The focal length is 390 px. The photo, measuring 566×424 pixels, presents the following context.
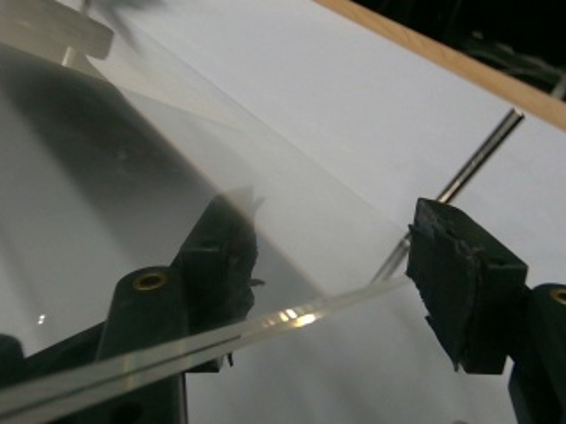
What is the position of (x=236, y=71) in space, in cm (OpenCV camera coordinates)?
(-3.2, -9.6, 26.4)

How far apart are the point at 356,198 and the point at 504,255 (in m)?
0.120

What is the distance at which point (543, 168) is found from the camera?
0.223 m

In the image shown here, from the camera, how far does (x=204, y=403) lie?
4.83 inches

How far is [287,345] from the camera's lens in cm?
13.8

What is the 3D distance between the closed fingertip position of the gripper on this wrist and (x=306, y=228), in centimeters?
6.3

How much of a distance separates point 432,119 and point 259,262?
0.523 ft

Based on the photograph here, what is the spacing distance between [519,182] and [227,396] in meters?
0.190

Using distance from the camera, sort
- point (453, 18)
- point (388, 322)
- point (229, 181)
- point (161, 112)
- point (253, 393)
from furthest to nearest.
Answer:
point (453, 18) > point (161, 112) > point (229, 181) > point (388, 322) > point (253, 393)

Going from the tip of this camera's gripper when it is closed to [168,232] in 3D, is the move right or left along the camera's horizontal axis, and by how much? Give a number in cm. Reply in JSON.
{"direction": "left", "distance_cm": 6.0}

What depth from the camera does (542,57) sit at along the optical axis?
5.850 feet

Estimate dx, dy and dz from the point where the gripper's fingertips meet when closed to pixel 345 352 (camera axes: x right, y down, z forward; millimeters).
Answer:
(11, 44, 25)

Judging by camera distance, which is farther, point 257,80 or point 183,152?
point 257,80

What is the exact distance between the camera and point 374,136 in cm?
22.8

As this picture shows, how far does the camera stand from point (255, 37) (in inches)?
11.88

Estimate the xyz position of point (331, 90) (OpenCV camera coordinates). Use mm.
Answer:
(33, -82, 258)

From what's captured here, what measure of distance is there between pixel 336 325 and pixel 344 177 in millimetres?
84

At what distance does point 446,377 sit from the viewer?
0.135 m

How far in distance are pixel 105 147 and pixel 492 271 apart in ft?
0.618

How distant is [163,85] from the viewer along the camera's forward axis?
24.2 cm

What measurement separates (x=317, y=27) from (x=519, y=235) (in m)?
0.238

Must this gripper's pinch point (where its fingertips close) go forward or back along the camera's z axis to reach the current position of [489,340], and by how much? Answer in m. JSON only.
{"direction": "back", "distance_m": 0.038}

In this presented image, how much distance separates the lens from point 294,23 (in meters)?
0.328

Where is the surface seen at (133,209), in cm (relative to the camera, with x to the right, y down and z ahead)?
(-6.7, -0.1, 17.3)

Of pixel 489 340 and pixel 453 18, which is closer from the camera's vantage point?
pixel 489 340

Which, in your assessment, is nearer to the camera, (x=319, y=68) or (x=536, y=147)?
(x=536, y=147)

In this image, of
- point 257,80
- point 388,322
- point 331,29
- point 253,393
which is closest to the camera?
point 253,393
